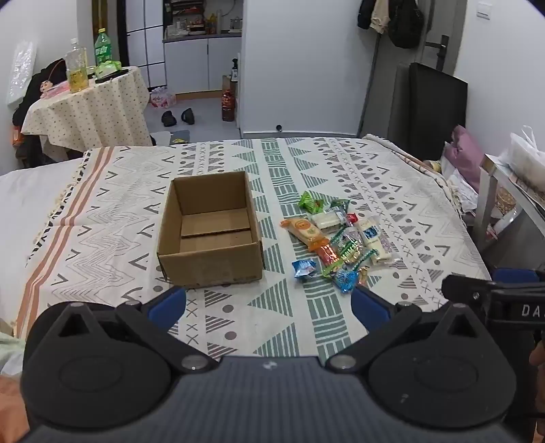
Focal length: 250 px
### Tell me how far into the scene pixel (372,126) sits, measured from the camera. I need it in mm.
1619 mm

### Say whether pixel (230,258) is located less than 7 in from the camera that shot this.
no

